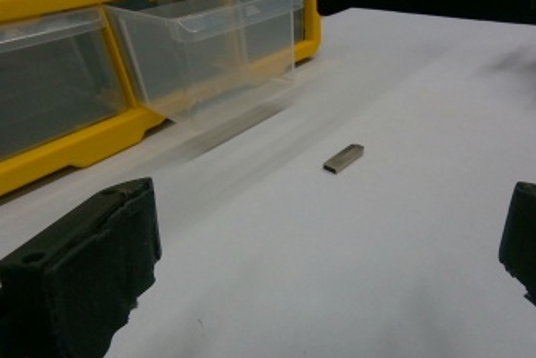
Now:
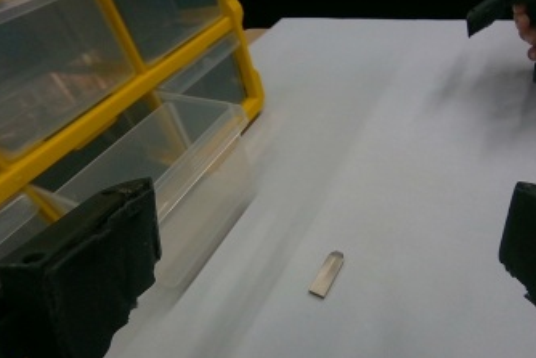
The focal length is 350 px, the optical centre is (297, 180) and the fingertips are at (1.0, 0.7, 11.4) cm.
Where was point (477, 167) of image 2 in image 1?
[517, 116]
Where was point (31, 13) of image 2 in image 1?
out of view
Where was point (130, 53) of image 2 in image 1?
out of view
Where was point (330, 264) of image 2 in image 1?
[349, 152]
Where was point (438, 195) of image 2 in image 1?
[471, 127]
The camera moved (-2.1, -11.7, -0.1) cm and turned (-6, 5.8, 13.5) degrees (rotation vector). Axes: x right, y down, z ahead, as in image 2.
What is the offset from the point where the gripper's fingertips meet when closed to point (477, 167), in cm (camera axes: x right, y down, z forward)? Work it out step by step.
In image 1: (517, 116)
Lens distortion: small
With the camera's turn undone = (517, 116) rotated by (6, -5.8, -13.5) degrees = (452, 37)
Disparity in y = 37 - 167 = -130 px
Pixels from centre = 37 - 180 = -143 px
Depth = (focal length * move down - pixels from centre * move ahead) / disparity = (350 * (-11.7) - (-143) * (-0.1)) / (-130) = (-4095 - 14.3) / (-130) = -4109.3 / (-130) = 31.6 cm
Right of the camera ≈ 16.5 cm
Down from the camera ≈ -1.1 cm
From the fingertips = (right, down, depth) - fingertips = (16.5, -1.1, 31.6) - (1.0, 0.7, 11.4) = (15.5, -1.8, 20.2) cm
Would the fingertips close on that exact spot? no
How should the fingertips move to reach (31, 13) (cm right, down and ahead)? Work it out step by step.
In image 1: out of view, so can't triangulate
Depth ≈ 21.5 cm
Right of the camera ≈ -16.5 cm
Down from the camera ≈ -10.4 cm
From the fingertips = (right, down, depth) - fingertips = (-16.5, -10.4, 21.5) - (1.0, 0.7, 11.4) = (-17.5, -11.1, 10.1) cm
Would the fingertips close on that exact spot? no
